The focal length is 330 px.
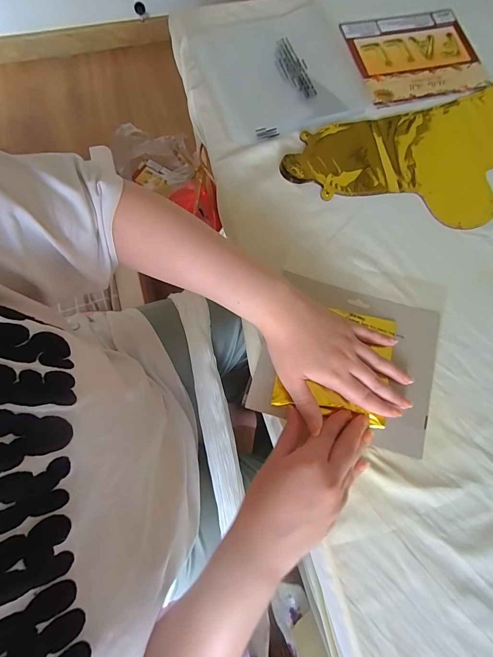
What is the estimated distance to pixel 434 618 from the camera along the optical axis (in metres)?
0.302

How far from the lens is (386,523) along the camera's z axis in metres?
0.324

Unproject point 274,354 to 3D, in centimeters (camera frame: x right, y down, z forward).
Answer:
(2.8, 2.6, 32.4)

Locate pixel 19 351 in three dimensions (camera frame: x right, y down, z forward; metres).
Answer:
(-0.154, 0.015, 0.225)

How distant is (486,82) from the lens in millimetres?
476

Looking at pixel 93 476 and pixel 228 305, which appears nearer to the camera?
pixel 93 476

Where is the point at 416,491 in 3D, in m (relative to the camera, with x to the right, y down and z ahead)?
(0.172, 0.164, 0.331)

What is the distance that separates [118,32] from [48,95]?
41.8 cm

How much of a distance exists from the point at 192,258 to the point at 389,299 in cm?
23.7

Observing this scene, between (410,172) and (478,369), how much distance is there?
0.276m

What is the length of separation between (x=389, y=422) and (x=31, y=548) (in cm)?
32.2

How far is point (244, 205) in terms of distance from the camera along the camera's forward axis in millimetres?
409

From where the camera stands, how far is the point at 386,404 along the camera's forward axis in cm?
33.7

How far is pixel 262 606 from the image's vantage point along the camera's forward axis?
26.6 centimetres

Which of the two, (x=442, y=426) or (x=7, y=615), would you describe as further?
(x=442, y=426)

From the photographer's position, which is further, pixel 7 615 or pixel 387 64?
pixel 387 64

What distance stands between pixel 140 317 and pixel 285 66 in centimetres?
44.4

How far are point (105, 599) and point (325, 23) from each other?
0.730m

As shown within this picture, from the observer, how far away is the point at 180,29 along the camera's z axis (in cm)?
47.9

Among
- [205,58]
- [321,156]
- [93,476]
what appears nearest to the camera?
[93,476]

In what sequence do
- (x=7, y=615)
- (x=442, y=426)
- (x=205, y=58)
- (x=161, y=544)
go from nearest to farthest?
(x=7, y=615), (x=161, y=544), (x=442, y=426), (x=205, y=58)

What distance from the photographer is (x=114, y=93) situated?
1508 mm

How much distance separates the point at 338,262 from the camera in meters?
0.404
